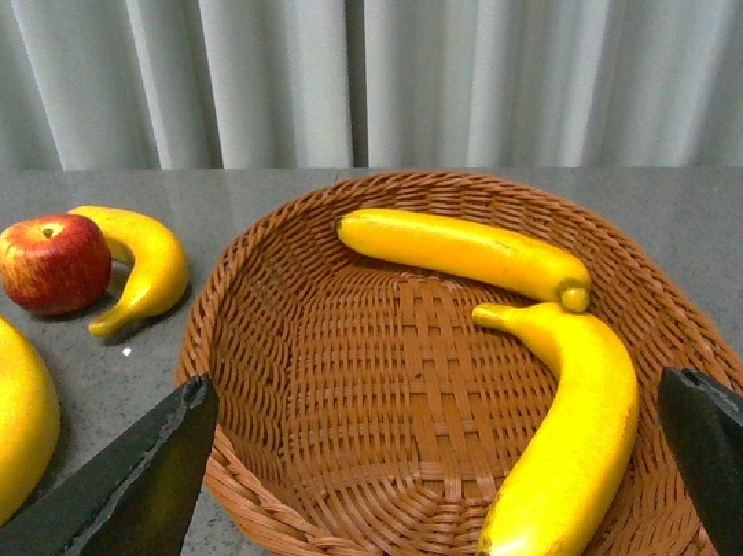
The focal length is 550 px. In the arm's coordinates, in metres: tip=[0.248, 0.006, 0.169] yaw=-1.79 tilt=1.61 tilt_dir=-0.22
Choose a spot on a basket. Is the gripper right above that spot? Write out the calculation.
Basket: at (378, 420)
Going straight down, the gripper lands: below the picture
Offset right in the picture: about -0.012 m
Offset up in the picture: about 0.137 m
Picture right, in the arm's axes = (cos(yaw), sin(yaw)) = (cos(-1.79), sin(-1.79)) = (-0.217, -0.976)
Picture up, in the arm's axes = (-sin(yaw), cos(yaw)) = (0.976, -0.217)
Move = offset right * picture right + offset up * picture up = -0.012 * (-0.217, -0.976) + 0.137 * (0.976, -0.217) = (0.136, -0.018) m
New position = tip + move = (0.248, 0.006) + (0.136, -0.018) = (0.384, -0.012) m
Distance to move = sqrt(0.136^2 + (-0.018)^2) = 0.137 m
Lined up (within 0.02 m)? 0.137 >= 0.02, so no
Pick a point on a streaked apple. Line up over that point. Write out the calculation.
Streaked apple: at (54, 256)
Going straight down, the gripper lands: below the picture
Offset right in the picture: about -0.224 m
Offset up in the picture: about 0.238 m
Picture right, in the arm's axes = (cos(yaw), sin(yaw)) = (cos(-1.79), sin(-1.79)) = (-0.217, -0.976)
Picture up, in the arm's axes = (-sin(yaw), cos(yaw)) = (0.976, -0.217)
Move = offset right * picture right + offset up * picture up = -0.224 * (-0.217, -0.976) + 0.238 * (0.976, -0.217) = (0.281, 0.167) m
New position = tip + move = (0.248, 0.006) + (0.281, 0.167) = (0.529, 0.173) m
Distance to move = sqrt(0.281^2 + 0.167^2) = 0.327 m
Lined up to begin with (within 0.02 m)? 0.327 >= 0.02, so no
